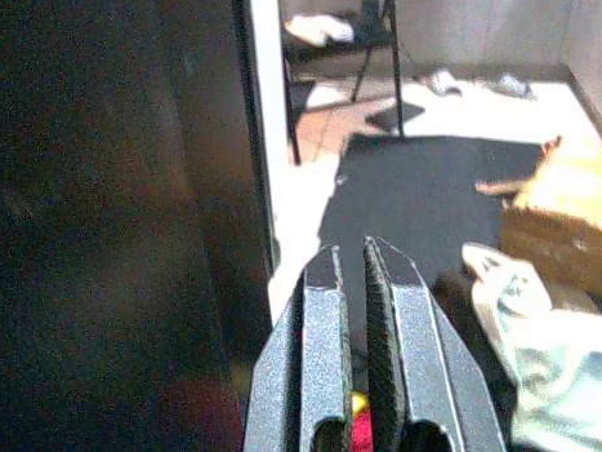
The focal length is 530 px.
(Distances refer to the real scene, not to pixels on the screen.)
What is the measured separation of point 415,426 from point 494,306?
40.4 centimetres

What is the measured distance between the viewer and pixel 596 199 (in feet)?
3.89

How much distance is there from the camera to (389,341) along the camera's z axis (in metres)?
0.08

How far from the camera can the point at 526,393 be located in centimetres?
46.0

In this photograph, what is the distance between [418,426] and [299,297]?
0.03 meters

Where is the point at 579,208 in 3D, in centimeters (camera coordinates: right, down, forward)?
(61.0, -3.9, 117.0)

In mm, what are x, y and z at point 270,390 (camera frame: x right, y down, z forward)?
(-4, 23, 74)

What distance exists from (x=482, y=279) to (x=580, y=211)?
83.3cm

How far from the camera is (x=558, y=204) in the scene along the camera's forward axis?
3.901 feet

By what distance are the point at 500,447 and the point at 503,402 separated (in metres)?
0.45

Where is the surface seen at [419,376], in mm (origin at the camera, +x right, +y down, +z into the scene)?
(16, 20, 73)

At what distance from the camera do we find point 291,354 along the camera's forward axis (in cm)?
8.0

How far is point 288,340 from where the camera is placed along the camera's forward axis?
0.271ft

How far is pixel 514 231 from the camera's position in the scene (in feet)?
4.10

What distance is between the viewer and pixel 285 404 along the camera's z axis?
72 millimetres

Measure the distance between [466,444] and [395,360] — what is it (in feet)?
0.05

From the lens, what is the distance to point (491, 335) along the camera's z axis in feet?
1.48
